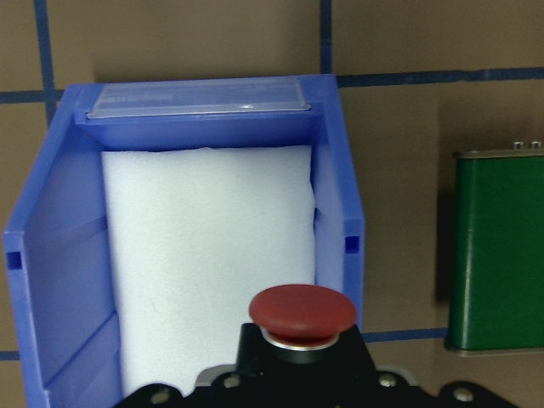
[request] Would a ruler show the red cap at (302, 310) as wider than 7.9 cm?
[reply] No
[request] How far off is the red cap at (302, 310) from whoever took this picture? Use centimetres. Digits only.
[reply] 14.8
